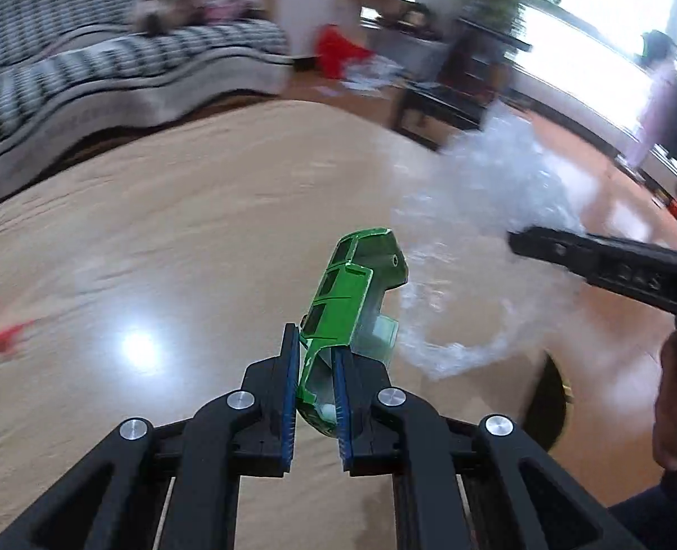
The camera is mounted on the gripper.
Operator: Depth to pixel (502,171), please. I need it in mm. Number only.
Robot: 155
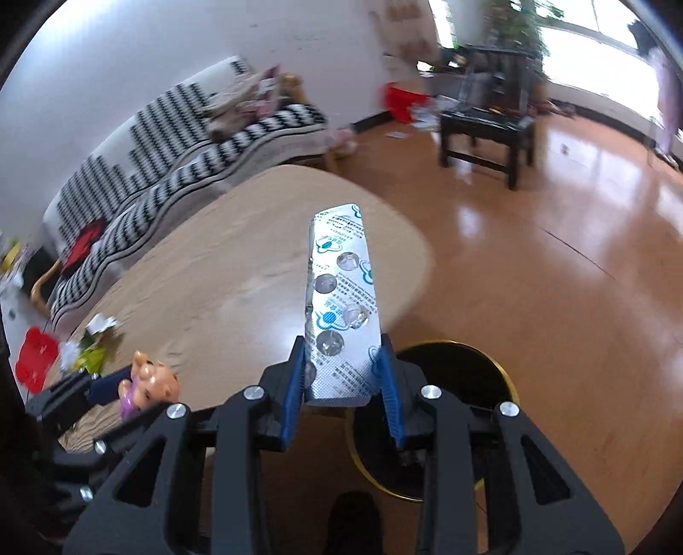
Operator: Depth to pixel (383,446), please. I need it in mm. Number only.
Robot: 445
